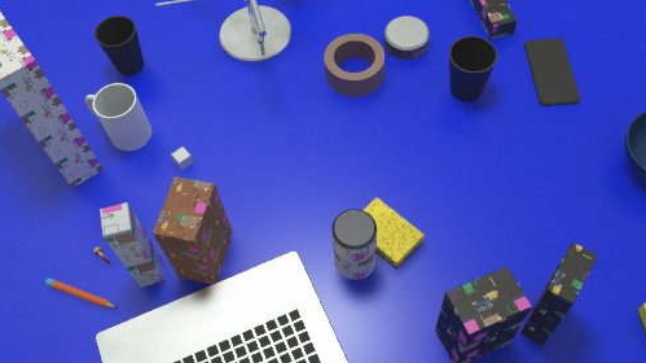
Q1. For the log: distance between the marker near (79, 293) and pixel (430, 250)? Give it in m. Answer in a sentence.
A1. The actual distance between the marker near (79, 293) and pixel (430, 250) is close to 0.562 metres.

Q2. From the camera, how far is pixel (185, 304)? Give it in m. Answer in a sentence.
A2. The photo places pixel (185, 304) at a depth of 1.073 metres.

Q3. Which sits in front relative to the camera, the marker near (79, 293) or the cup near (126, 52)? Answer in a sentence.
A3. Between the marker near (79, 293) and the cup near (126, 52), the one more in the foreground is the marker.

